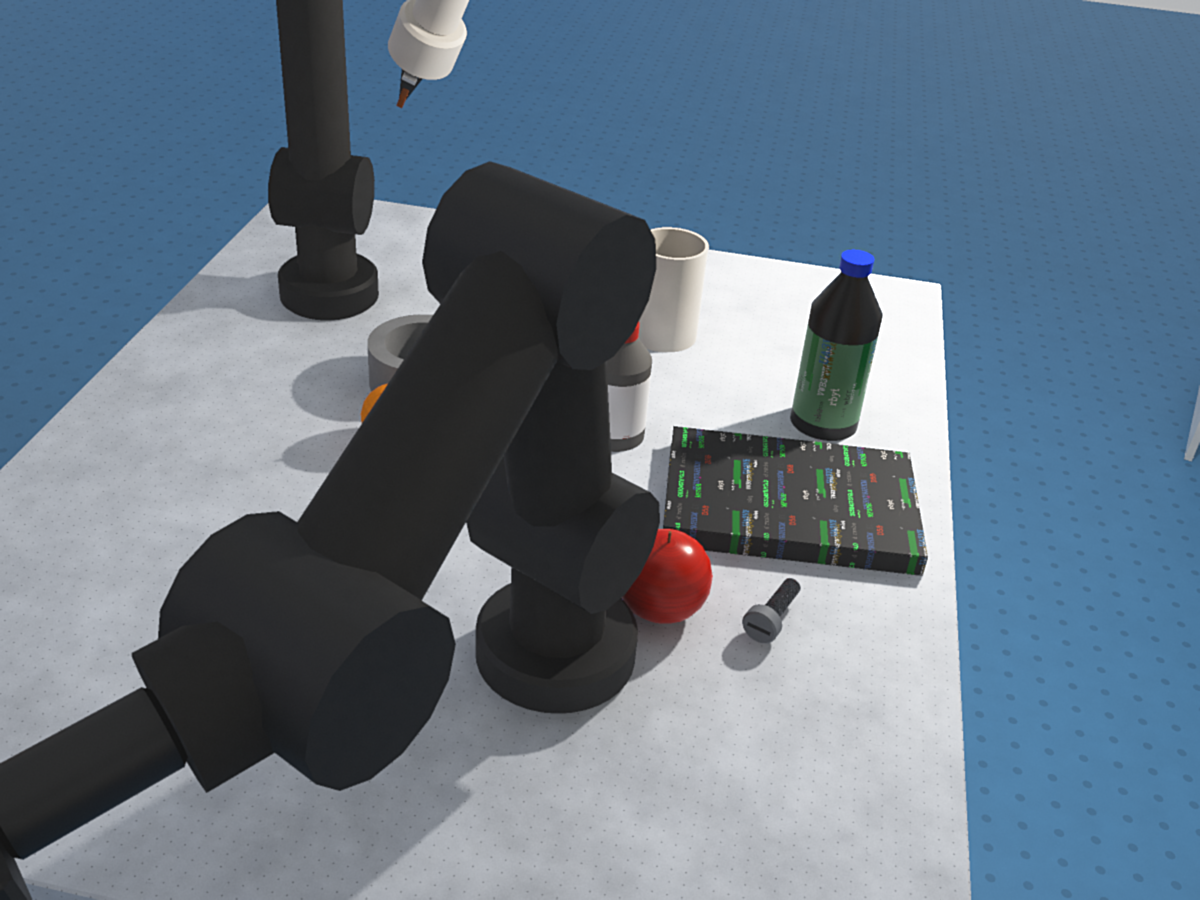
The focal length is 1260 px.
Operator: How much distance separates the camera from the bolt @ (770,613) (metres)?
Robot: Roughly 0.986 m
Operator: What is the distance between the camera and point (184,613) (metres)?
Robot: Roughly 0.572 m
Operator: camera to the bottle @ (838,352) distance pls
Use metres.
Robot: Roughly 1.179 m
Operator: The book @ (796,500) and point (354,242): which of them is farther from the lens?
Robot: Point (354,242)
Operator: From the camera, how far is the mug @ (675,291) (metres)?
Robot: Roughly 1.310 m
Operator: What is the depth value of point (846,544) (metres)?
Robot: Roughly 1.075 m
